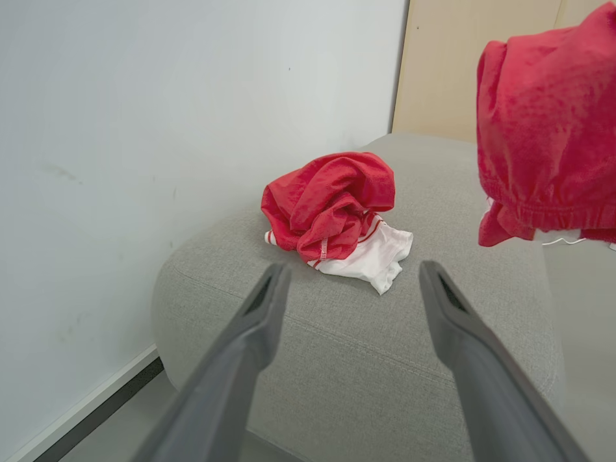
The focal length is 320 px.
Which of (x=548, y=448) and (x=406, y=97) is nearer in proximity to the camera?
(x=548, y=448)

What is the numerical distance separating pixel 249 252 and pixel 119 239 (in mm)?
240

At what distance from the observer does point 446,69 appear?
4.308ft

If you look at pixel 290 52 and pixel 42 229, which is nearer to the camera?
pixel 42 229

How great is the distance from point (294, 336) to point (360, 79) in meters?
1.031

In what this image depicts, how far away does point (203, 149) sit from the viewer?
0.638m

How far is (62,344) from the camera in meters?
0.497

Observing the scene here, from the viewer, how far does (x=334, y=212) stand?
389mm

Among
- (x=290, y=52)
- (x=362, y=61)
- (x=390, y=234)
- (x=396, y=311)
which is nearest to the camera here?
(x=396, y=311)

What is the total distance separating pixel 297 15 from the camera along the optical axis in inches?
29.75

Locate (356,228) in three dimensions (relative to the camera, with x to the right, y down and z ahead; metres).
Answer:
(0.062, -0.003, 0.400)

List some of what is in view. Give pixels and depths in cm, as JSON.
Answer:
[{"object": "held garment", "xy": [607, 121], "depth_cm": 13.8}]

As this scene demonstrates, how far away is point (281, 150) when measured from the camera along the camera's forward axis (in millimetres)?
842

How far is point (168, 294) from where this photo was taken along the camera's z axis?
0.450 metres

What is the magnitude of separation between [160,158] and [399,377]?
19.86 inches

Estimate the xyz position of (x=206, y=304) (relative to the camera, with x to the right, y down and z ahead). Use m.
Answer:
(-0.128, 0.094, 0.415)

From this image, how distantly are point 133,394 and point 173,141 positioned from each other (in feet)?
1.571

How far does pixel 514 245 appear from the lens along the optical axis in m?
0.453
